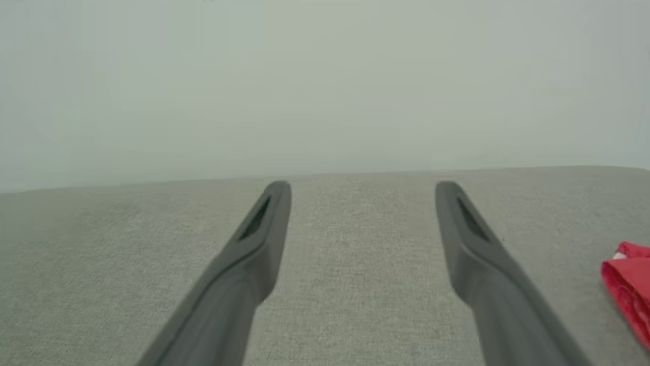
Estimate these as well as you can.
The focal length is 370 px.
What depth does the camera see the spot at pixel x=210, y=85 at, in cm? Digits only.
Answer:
67.1
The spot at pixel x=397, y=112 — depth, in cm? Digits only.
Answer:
62.7
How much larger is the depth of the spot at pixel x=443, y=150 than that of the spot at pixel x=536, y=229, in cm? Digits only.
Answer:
31.1
